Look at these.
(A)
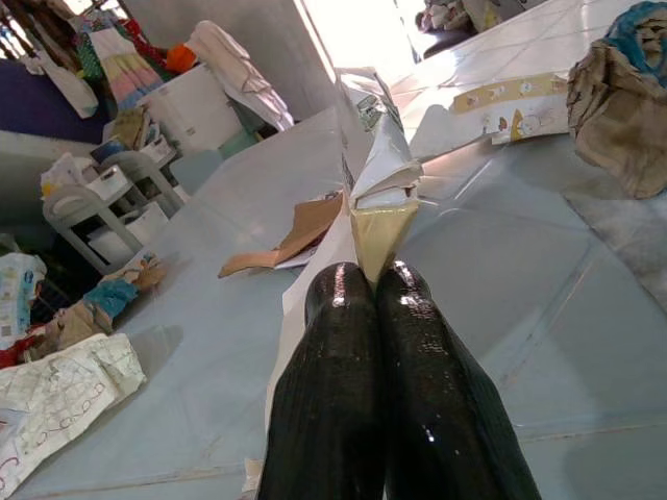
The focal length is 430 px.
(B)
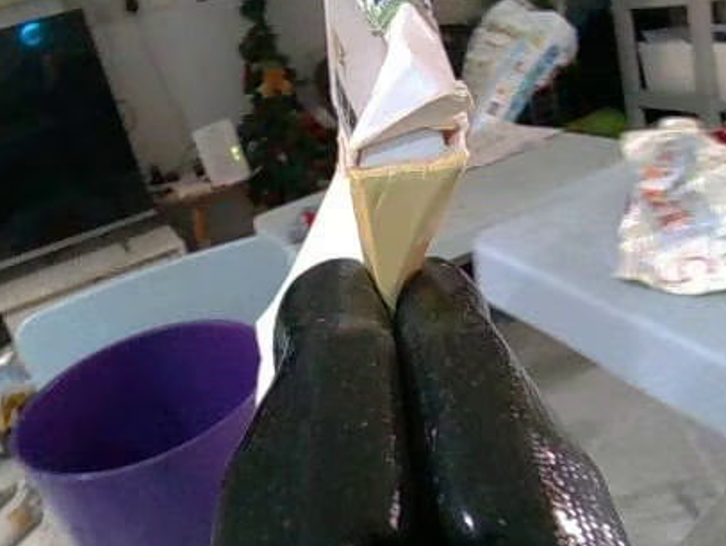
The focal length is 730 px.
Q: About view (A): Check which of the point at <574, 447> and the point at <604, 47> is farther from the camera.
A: the point at <604, 47>
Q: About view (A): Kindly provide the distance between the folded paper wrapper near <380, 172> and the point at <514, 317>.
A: roughly 12.6 centimeters
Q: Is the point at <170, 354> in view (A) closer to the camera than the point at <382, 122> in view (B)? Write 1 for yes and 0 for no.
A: 0
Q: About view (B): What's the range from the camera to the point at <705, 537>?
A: roughly 107.8 centimeters
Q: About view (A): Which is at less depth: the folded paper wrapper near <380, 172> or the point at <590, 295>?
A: the folded paper wrapper near <380, 172>
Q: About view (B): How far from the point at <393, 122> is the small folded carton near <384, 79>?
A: roughly 0.6 centimeters
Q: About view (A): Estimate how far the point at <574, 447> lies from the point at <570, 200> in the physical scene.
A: roughly 13.9 centimeters
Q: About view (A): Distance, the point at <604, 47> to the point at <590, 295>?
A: roughly 12.5 centimeters
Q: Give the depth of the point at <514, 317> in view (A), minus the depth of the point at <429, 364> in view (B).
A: 11.1 centimeters
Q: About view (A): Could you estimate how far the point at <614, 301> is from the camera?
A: roughly 16.4 centimeters
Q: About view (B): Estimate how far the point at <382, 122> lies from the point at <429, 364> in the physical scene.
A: roughly 3.2 centimeters
